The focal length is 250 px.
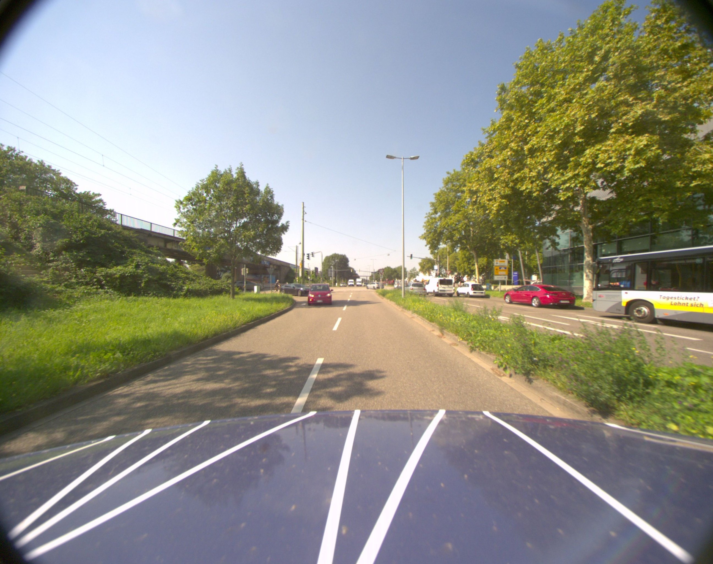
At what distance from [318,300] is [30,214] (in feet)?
48.9

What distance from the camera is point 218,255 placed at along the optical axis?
51.2 feet

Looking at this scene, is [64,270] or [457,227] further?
[457,227]

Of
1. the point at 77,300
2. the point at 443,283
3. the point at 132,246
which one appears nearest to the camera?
the point at 77,300

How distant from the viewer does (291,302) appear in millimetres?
17293

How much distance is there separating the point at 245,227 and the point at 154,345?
13701 mm

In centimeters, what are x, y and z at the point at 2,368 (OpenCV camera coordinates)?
(-641, 150, 451)

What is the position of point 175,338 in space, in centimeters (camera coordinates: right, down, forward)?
(-437, 127, 599)

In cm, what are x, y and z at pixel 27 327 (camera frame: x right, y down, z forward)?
(-868, 112, 657)

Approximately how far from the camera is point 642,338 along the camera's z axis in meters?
7.11

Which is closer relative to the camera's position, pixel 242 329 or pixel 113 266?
pixel 242 329

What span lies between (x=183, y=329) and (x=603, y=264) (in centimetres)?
1599

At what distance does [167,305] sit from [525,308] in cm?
1952

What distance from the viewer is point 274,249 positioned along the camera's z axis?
15761 mm

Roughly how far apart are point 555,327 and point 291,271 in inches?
2900

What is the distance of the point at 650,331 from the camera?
26.9 ft

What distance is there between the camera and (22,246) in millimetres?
11885

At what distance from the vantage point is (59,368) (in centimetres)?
421

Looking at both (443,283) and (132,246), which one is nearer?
(132,246)

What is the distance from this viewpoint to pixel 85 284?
12041 mm

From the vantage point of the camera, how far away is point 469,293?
82.7ft

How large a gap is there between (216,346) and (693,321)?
47.3 ft

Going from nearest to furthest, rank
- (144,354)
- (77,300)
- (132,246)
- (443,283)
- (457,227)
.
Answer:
1. (144,354)
2. (77,300)
3. (132,246)
4. (443,283)
5. (457,227)
